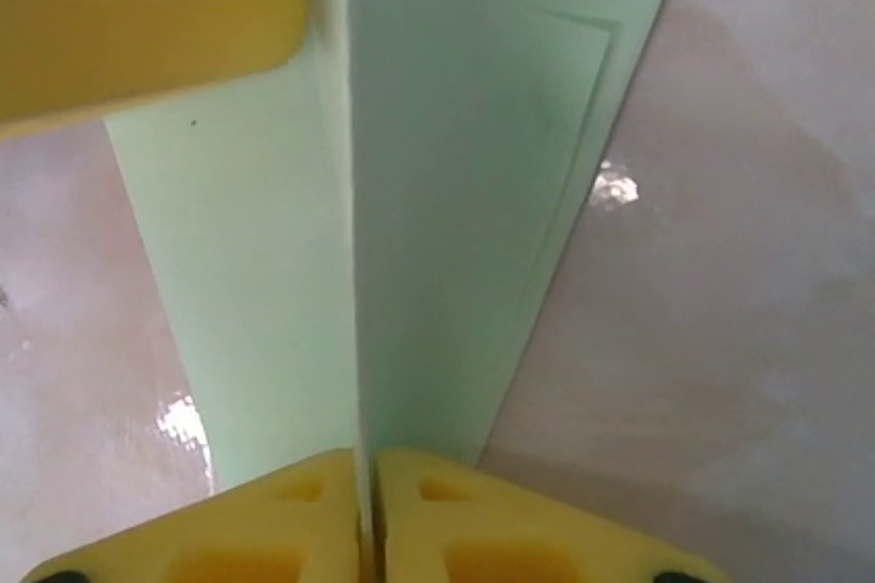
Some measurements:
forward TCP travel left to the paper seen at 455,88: 1.9 cm.
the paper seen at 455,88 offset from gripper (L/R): Right by 0.9 cm.
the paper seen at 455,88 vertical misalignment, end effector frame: Up by 4.1 cm.
